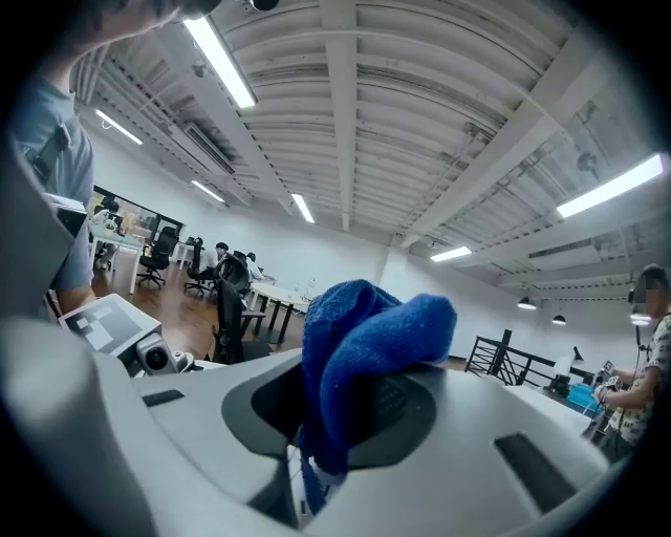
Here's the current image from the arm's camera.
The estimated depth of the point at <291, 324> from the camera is 3.00 meters.
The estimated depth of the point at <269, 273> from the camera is 4.02 meters.
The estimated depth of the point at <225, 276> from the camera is 0.80 meters.
